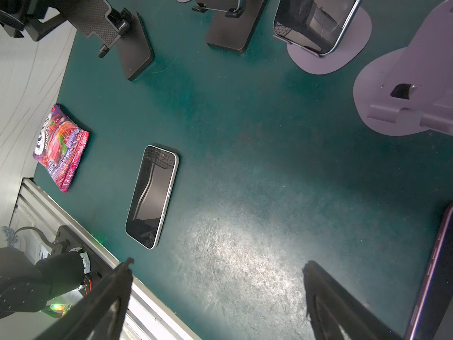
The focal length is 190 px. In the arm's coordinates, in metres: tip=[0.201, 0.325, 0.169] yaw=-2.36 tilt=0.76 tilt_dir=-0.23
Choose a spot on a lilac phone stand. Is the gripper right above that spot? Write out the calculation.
Lilac phone stand: pixel (416, 90)
Spot straight below the gripper: (273, 227)
Offset right in the picture: about 0.122 m
Offset up in the picture: about 0.109 m
Picture right, in the arm's axes = (cos(yaw), sin(yaw)) = (cos(-2.36), sin(-2.36)) = (-0.710, -0.704)
Picture up, in the arm's axes = (-sin(yaw), cos(yaw)) = (0.704, -0.710)
Move = offset right * picture right + offset up * picture up = 0.122 * (-0.710, -0.704) + 0.109 * (0.704, -0.710) = (-0.010, -0.163) m
Target = tip + move = (0.201, 0.325) + (-0.010, -0.163) = (0.191, 0.162) m
Length of the move = sqrt((-0.010)^2 + (-0.163)^2) = 0.163 m
Lined up (within 0.02 m)? 0.163 >= 0.02, so no
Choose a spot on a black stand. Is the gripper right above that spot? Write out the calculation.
Black stand: pixel (229, 33)
Spot straight below the gripper: (273, 227)
Offset right in the picture: about -0.046 m
Offset up in the picture: about 0.253 m
Picture right, in the arm's axes = (cos(yaw), sin(yaw)) = (cos(-2.36), sin(-2.36)) = (-0.710, -0.704)
Picture up, in the arm's axes = (-sin(yaw), cos(yaw)) = (0.704, -0.710)
Move = offset right * picture right + offset up * picture up = -0.046 * (-0.710, -0.704) + 0.253 * (0.704, -0.710) = (0.211, -0.147) m
Target = tip + move = (0.201, 0.325) + (0.211, -0.147) = (0.412, 0.178) m
Length of the move = sqrt(0.211^2 + (-0.147)^2) = 0.257 m
Lined up (within 0.02 m)? 0.257 >= 0.02, so no
